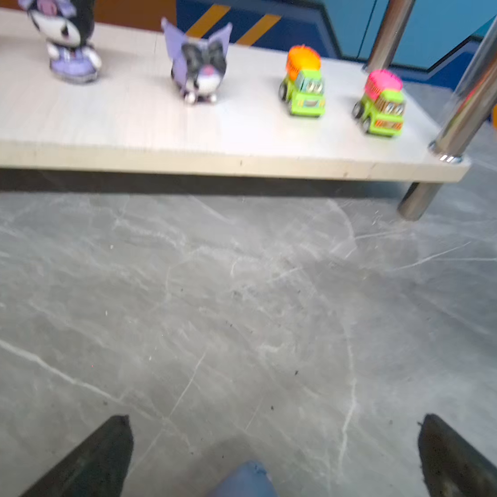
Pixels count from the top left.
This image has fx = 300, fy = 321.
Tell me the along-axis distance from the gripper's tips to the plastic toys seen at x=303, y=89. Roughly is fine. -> approximately 0.21 metres
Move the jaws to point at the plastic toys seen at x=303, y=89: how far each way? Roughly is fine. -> right 0.02 metres and up 0.10 metres
